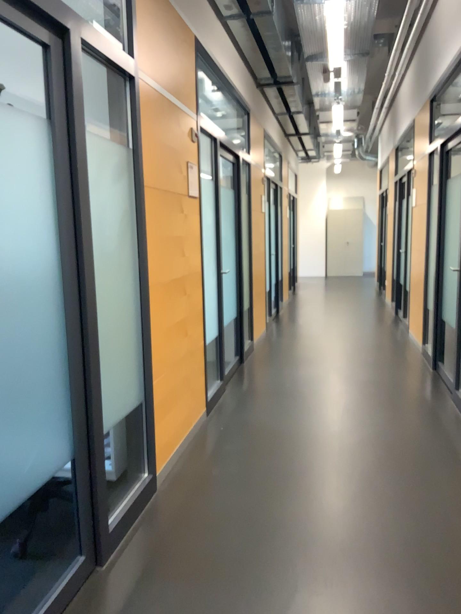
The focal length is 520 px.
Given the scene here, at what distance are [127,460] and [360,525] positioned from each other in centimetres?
127

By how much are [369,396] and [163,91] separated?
274 centimetres

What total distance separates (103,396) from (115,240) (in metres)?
0.72

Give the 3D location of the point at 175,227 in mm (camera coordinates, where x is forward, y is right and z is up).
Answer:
(3033, -330, 454)

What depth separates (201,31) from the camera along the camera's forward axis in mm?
3504

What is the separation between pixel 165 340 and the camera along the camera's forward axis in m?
2.90

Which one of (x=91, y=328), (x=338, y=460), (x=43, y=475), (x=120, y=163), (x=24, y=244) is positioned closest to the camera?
(x=24, y=244)

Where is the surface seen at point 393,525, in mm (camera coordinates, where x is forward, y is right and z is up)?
(2348, 737, -1001)

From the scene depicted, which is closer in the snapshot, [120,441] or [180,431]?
[120,441]

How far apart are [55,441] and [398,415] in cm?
263

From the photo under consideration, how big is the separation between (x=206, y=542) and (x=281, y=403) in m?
1.86

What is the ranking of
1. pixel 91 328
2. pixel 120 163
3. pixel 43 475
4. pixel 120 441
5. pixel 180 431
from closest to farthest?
1. pixel 43 475
2. pixel 91 328
3. pixel 120 163
4. pixel 120 441
5. pixel 180 431

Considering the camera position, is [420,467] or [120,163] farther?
[420,467]

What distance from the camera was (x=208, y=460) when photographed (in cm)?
304

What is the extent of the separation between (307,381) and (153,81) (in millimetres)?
2836

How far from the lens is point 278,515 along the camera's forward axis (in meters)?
2.45

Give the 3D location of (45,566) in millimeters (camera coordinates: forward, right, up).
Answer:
(2107, -758, -1065)

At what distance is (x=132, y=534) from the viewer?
2322mm

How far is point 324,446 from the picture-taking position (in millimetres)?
3211

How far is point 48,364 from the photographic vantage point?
5.88ft

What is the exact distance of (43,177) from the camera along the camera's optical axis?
5.81ft

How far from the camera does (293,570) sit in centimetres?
205

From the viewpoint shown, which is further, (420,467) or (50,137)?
(420,467)
